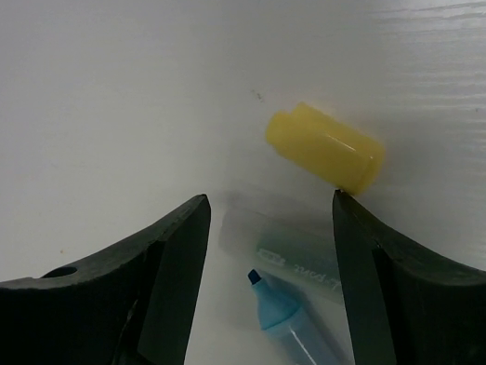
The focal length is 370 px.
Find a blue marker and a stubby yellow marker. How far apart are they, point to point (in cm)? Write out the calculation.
Blue marker: pixel (284, 319), depth ≈ 16.5 cm
Stubby yellow marker: pixel (307, 137), depth ≈ 14.5 cm
Difference in the image plane ≈ 8.2 cm
Depth difference = 16.5 - 14.5 = 2.0 cm
Total distance = √(difference in the image plane² + depth difference²) = √(8.2² + 2.0²) = 8.4 cm
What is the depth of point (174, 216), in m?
0.117
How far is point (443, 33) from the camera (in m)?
0.133
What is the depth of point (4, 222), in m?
0.240
